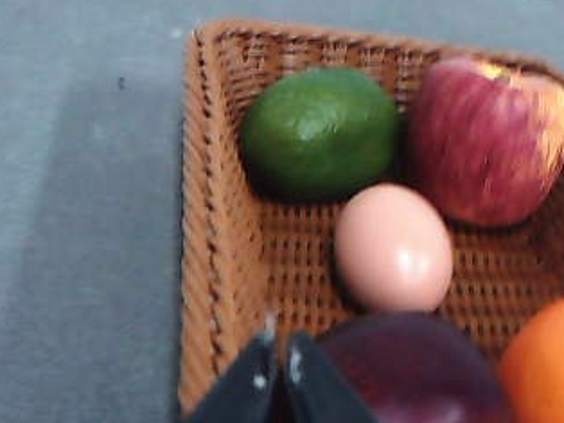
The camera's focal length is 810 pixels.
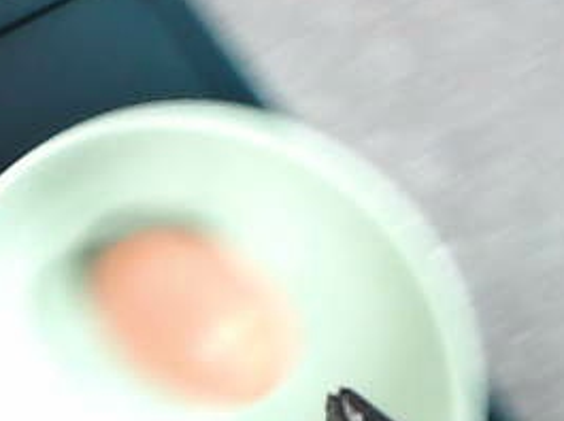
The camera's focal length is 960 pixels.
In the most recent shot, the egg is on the left.
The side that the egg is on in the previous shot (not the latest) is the right.
